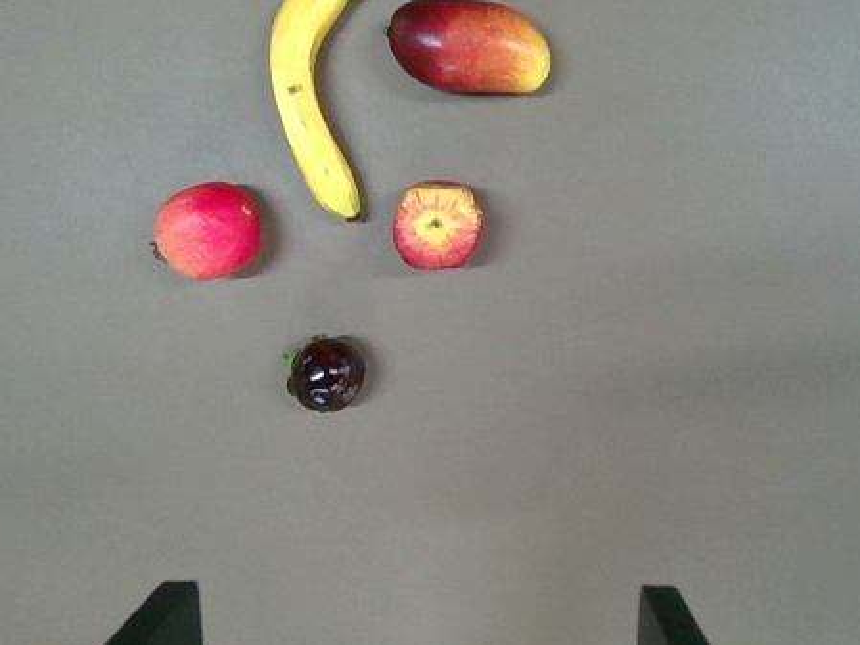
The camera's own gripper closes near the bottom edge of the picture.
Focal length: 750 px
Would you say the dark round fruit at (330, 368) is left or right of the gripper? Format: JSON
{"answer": "left"}
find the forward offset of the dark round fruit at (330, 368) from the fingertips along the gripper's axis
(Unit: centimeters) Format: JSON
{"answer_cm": 42.8}
